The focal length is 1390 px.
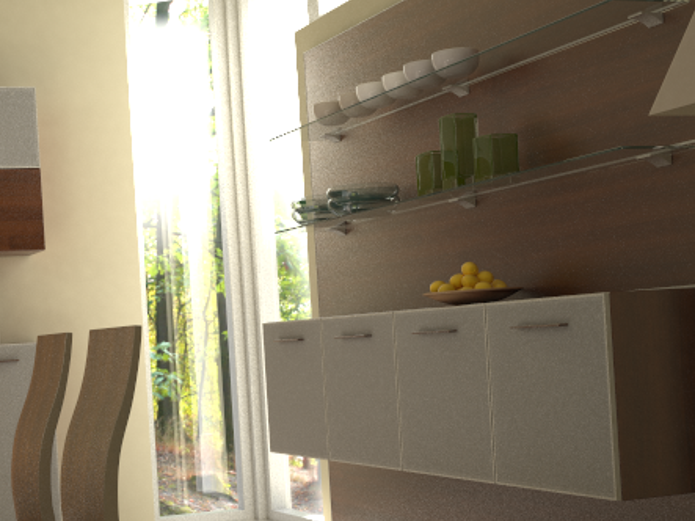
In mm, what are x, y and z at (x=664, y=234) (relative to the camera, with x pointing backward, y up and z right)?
(-4193, 71, 916)

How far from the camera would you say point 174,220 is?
736 cm

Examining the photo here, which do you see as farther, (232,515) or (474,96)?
(232,515)

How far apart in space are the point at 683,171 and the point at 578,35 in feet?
1.90

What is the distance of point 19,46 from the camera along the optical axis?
22.8 feet

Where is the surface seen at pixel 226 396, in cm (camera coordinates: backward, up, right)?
(-741, -73, -65)

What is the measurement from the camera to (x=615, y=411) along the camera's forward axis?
12.7 ft

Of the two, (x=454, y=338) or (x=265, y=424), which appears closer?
(x=454, y=338)

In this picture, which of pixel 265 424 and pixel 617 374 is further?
pixel 265 424

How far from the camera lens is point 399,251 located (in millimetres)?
5664

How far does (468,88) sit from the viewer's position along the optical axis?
16.9 feet

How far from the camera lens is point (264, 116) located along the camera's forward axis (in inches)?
287

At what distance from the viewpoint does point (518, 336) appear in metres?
4.26

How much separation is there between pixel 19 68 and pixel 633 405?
13.5 ft

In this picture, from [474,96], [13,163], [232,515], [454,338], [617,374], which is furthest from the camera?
[232,515]

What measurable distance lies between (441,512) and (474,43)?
5.83 feet

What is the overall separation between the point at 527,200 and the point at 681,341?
1000mm

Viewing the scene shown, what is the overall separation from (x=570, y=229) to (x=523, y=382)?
62cm

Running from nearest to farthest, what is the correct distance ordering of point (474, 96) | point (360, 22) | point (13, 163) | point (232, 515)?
point (474, 96) → point (360, 22) → point (13, 163) → point (232, 515)

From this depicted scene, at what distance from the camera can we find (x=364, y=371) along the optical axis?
205 inches

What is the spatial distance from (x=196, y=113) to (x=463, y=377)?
3344 mm

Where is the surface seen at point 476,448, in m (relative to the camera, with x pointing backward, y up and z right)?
(-4.50, -0.60, 0.41)

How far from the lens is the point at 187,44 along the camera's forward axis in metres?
7.47
